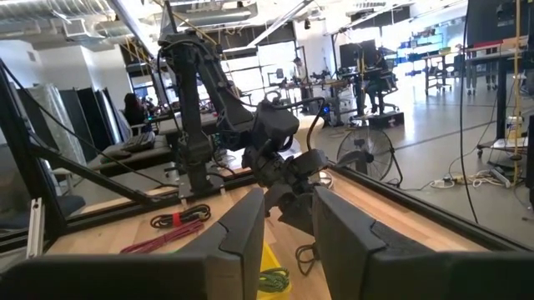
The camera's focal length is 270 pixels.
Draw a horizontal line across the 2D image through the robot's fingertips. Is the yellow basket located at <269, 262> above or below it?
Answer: Below.
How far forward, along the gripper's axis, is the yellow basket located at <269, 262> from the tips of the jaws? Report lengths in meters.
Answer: 0.19 metres.
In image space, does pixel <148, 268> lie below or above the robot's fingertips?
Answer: Below.
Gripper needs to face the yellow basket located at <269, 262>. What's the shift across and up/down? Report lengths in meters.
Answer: Left by 0.00 metres and down by 0.21 metres.
